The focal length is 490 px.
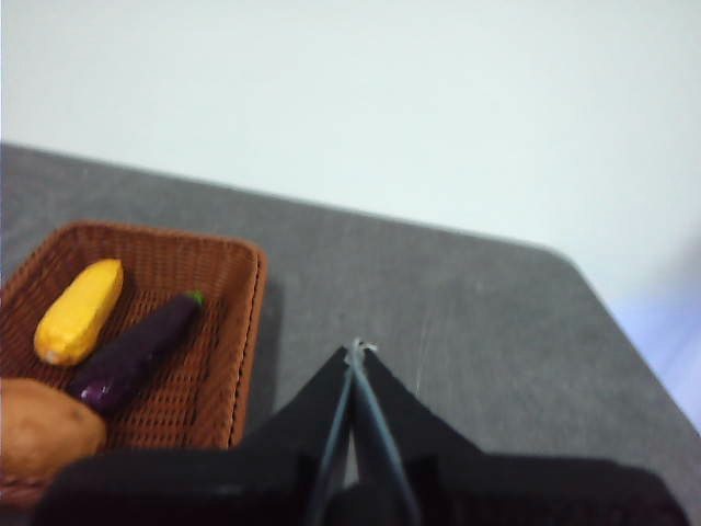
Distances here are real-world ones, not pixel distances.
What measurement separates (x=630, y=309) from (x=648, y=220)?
0.182 meters

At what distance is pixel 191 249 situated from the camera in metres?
0.485

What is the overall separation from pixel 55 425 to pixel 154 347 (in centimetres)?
10.2

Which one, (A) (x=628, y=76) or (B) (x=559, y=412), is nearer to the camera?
(B) (x=559, y=412)

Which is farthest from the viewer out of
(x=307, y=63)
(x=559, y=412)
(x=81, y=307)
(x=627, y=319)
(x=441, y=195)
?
(x=627, y=319)

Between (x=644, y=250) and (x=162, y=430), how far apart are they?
0.776 m

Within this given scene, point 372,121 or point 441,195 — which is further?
point 441,195

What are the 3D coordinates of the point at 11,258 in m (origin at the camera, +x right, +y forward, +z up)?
(-0.347, 0.495, 0.003)

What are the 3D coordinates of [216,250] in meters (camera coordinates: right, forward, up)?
(-0.142, 0.490, 0.011)

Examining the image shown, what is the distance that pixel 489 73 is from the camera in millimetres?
665

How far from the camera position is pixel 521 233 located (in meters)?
0.800

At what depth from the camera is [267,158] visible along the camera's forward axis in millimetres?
726

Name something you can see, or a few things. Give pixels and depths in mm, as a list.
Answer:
- tan-orange potato (44, 426): 281 mm
- basket (230, 340): 409 mm
- yellow corn cob (78, 310): 385 mm
- dark purple eggplant (133, 354): 366 mm

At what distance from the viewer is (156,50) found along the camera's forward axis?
0.642 meters

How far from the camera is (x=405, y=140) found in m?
0.713

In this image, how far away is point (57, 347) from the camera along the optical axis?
0.358 m

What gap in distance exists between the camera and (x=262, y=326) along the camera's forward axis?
0.498 metres

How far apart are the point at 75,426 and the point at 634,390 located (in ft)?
1.772
